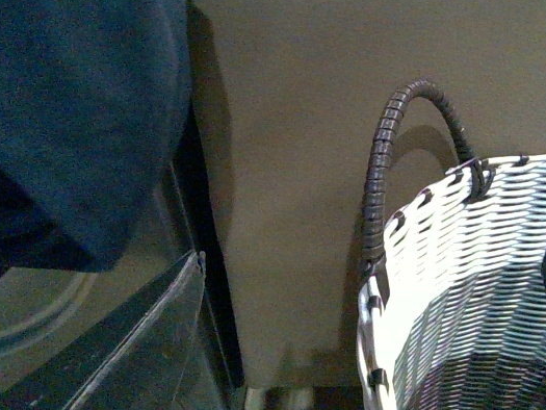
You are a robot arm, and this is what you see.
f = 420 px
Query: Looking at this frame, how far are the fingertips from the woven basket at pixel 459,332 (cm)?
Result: about 36.3 centimeters
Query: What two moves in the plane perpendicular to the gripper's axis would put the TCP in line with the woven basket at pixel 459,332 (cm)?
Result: 12.1 centimeters to the right; 28.0 centimeters down
